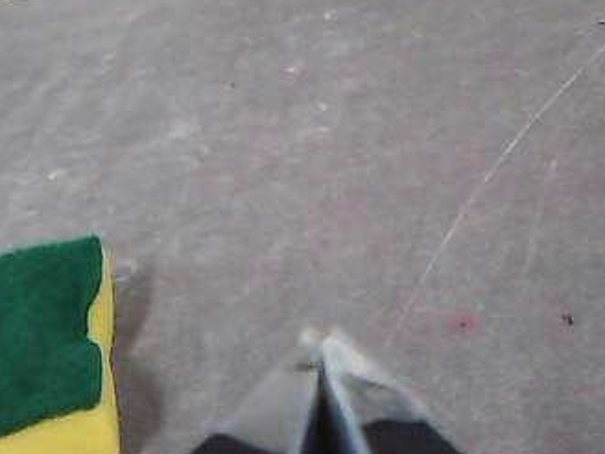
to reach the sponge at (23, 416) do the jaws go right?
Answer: Nope.
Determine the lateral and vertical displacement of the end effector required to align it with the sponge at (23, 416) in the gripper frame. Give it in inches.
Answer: Left: 3.8 inches / down: 3.5 inches.
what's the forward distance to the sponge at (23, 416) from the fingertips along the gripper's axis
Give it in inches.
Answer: 4.3 inches.
